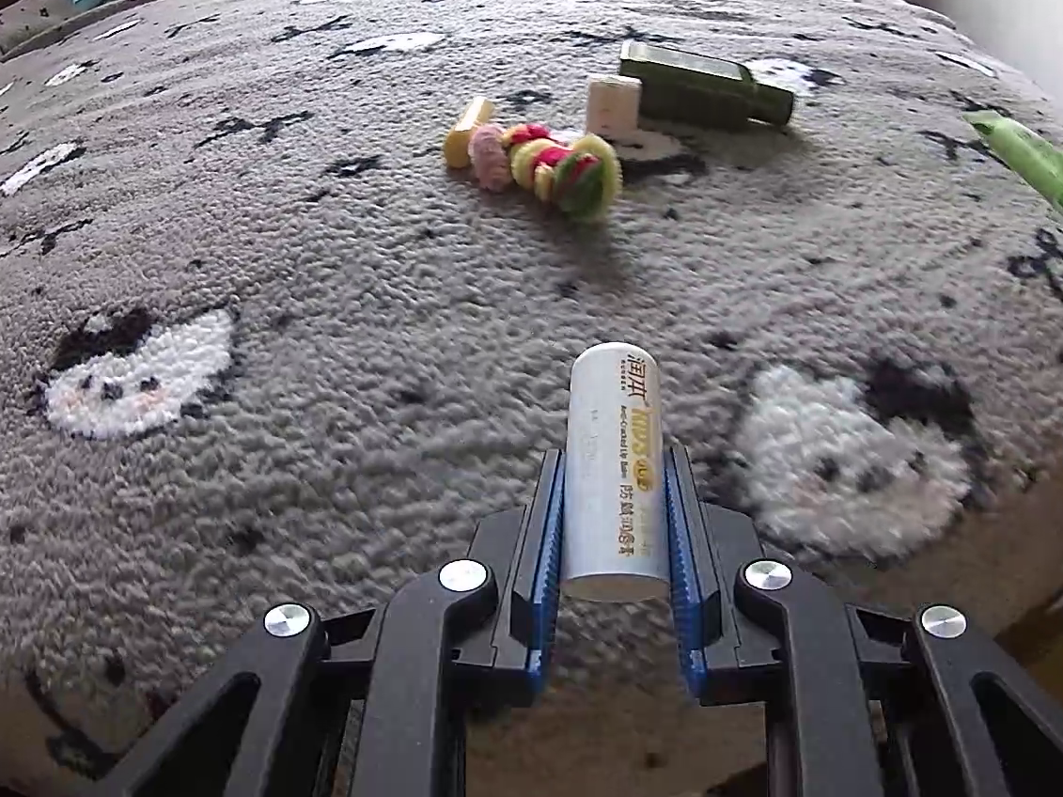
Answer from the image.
The width of the white lip-balm tube located at (x=615, y=468) is 0.018 meters.
The white lip-balm tube located at (x=615, y=468) has a depth from the camera of 0.103 meters.
